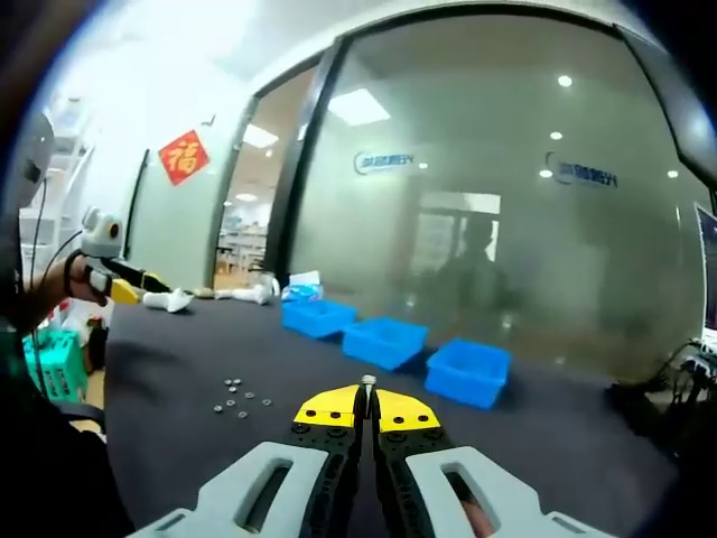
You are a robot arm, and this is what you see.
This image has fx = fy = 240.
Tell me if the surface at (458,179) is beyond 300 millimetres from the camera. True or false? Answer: True
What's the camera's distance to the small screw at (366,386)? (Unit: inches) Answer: The depth is 4.5 inches.
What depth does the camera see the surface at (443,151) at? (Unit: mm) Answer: The surface at (443,151) sits about 632 millimetres away.
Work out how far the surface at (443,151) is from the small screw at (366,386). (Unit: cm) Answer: My estimate is 71.5 centimetres.
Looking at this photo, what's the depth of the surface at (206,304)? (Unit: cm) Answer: About 53.6 centimetres from the camera.
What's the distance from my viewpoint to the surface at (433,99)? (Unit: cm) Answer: The surface at (433,99) sits about 64.0 centimetres away.
